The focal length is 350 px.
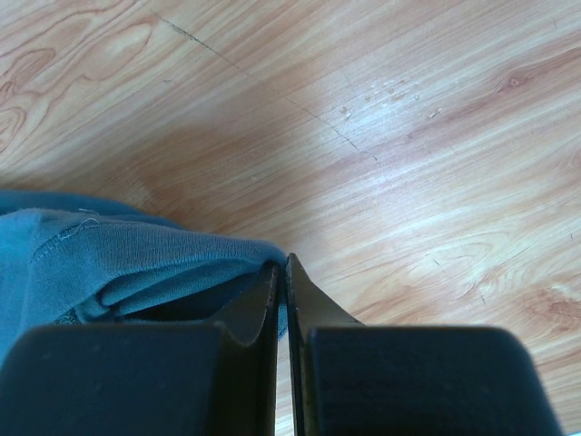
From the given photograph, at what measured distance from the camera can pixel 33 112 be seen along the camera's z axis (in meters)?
0.185

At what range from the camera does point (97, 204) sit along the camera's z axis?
0.643 ft

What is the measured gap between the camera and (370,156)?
18.5 cm

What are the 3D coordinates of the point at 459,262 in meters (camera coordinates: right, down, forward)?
(0.102, 0.027, 0.206)

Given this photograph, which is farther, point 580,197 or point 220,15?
point 580,197

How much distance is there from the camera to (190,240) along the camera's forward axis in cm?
15.0

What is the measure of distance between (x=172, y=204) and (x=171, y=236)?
55 mm

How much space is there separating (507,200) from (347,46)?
11.9 cm

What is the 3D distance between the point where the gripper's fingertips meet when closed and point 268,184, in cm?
5.9

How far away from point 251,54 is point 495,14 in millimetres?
113

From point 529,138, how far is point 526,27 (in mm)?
52

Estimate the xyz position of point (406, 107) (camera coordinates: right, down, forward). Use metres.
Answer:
(0.060, -0.054, 0.175)

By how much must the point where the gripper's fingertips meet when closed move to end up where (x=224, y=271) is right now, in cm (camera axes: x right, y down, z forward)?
(-2.7, 0.4, 1.0)

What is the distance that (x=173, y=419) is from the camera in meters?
0.028

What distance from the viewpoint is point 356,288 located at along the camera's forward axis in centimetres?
21.6

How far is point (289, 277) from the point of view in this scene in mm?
116

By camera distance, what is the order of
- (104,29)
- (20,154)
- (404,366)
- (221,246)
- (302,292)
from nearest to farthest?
1. (404,366)
2. (302,292)
3. (221,246)
4. (104,29)
5. (20,154)

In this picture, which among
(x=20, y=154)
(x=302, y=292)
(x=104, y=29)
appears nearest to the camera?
(x=302, y=292)

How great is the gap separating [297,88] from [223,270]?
95 millimetres

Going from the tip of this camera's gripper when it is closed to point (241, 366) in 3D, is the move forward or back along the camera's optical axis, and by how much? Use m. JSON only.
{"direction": "back", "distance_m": 0.104}

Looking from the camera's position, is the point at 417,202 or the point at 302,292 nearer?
the point at 302,292

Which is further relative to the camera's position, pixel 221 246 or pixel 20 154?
pixel 20 154

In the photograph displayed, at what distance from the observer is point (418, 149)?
0.183 meters

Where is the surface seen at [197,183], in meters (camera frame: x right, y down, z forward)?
(-0.049, -0.018, 0.196)

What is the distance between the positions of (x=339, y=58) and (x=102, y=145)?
133mm

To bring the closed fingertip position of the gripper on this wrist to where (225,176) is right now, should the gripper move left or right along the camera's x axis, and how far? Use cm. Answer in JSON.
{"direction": "left", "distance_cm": 3.2}

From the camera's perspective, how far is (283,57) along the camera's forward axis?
0.556ft
